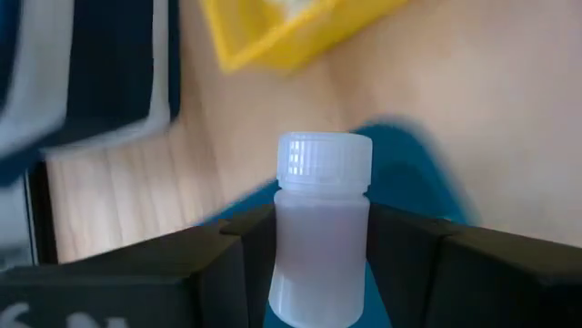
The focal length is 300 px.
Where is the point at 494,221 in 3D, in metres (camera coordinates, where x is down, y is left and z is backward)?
(0.029, -0.106, -0.154)

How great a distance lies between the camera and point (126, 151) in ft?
1.00

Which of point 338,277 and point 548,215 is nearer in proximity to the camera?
point 338,277

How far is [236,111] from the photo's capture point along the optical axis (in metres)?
0.24

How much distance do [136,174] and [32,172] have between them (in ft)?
0.62

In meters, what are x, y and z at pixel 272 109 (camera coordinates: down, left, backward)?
(-0.043, 0.016, -0.220)

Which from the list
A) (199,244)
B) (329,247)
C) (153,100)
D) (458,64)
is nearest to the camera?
(199,244)

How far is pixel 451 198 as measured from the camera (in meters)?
0.16

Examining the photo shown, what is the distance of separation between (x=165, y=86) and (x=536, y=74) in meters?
0.25

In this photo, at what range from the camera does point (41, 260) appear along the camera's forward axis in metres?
0.35

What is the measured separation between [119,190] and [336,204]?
0.964ft

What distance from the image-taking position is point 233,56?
0.551ft

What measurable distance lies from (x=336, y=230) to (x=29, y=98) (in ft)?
0.57

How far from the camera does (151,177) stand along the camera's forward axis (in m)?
0.28

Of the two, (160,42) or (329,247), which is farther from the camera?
(160,42)

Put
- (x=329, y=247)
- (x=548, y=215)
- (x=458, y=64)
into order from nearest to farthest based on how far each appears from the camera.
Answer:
1. (x=329, y=247)
2. (x=548, y=215)
3. (x=458, y=64)

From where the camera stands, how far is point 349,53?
0.19 m

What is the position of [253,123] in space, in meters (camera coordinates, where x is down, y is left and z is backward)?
(-0.034, 0.031, -0.228)

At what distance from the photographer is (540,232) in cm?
14.4

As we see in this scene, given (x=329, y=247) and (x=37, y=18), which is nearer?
(x=329, y=247)

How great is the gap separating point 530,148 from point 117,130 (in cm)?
27.6

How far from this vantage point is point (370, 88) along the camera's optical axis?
0.19 meters
